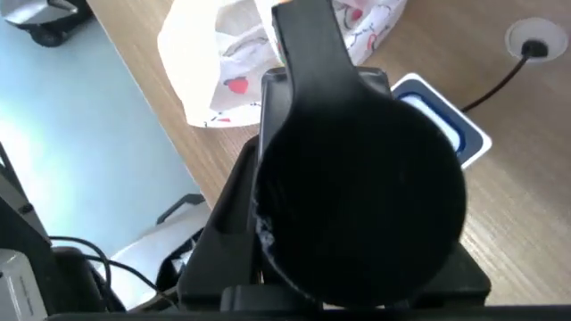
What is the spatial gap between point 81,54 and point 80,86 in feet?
0.602

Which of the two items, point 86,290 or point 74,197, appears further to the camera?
point 74,197

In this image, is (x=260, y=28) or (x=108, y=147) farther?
(x=108, y=147)

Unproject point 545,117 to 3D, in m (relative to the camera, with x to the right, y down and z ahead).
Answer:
(0.256, -0.042, 0.284)

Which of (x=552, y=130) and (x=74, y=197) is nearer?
(x=552, y=130)

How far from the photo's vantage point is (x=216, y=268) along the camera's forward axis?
74mm

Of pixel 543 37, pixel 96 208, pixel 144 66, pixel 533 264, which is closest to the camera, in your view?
pixel 533 264

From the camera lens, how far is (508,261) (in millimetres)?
255

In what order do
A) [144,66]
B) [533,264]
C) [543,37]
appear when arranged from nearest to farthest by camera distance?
1. [533,264]
2. [543,37]
3. [144,66]

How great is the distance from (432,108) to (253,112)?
169mm

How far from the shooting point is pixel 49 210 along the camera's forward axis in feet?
3.989

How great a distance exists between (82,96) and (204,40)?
4.568 feet

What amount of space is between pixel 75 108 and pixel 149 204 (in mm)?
641

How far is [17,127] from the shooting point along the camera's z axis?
4.503ft

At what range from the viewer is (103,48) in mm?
1432

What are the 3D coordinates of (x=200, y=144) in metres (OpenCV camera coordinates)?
(-0.101, -0.019, 0.353)

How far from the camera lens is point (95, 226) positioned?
3.806ft

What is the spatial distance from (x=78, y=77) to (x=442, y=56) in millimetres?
1618

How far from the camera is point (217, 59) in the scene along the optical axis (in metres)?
0.308

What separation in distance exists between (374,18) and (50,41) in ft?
5.587

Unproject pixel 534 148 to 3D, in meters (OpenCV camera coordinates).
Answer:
(0.240, -0.011, 0.278)

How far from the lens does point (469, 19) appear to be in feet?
1.088

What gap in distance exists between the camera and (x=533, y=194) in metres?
0.267
